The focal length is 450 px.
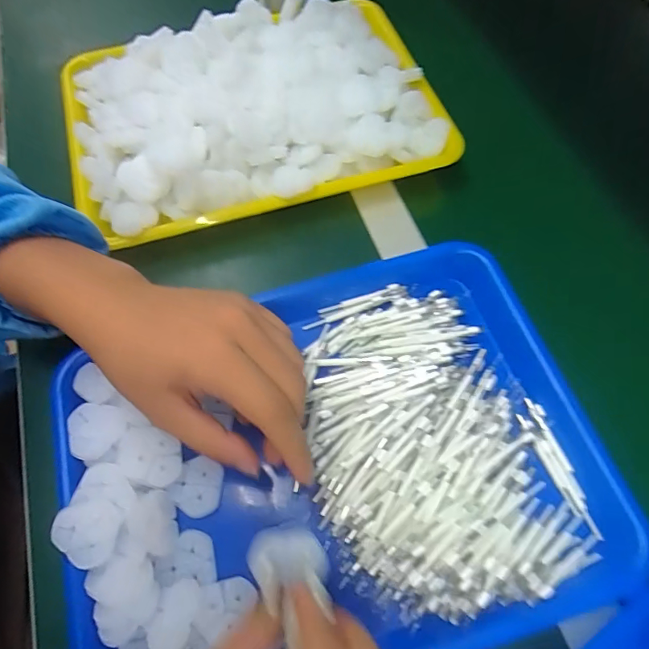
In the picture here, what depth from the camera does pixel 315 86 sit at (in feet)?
1.264

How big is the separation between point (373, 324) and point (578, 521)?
0.601 ft

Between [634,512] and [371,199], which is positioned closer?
[634,512]

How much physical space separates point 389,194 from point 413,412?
8.12 inches

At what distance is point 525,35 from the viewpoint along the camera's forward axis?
2.578 feet

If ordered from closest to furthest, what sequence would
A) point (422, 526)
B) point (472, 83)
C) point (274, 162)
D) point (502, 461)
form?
1. point (422, 526)
2. point (502, 461)
3. point (274, 162)
4. point (472, 83)

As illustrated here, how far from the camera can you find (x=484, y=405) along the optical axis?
313 mm

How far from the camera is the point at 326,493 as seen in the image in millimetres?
291

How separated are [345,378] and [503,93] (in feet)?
2.722

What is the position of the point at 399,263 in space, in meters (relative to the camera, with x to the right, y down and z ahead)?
(0.057, -0.046, 0.352)

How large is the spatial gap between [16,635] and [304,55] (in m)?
0.507

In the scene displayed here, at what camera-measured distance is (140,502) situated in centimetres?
26.6

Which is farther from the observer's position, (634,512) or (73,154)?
(73,154)

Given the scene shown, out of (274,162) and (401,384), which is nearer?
(401,384)

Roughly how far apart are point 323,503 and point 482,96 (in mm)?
889

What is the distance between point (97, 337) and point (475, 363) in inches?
9.78

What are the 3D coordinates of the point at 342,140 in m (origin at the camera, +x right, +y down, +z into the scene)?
(0.015, -0.156, 0.392)

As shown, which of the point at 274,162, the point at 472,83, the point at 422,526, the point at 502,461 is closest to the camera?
the point at 422,526

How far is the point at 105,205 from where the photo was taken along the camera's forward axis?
0.370 metres

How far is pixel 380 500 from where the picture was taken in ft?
0.927

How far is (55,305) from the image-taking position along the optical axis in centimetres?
26.7

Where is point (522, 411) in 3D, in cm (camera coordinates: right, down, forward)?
(13.7, 6.1, 31.7)

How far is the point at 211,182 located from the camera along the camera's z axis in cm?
36.8
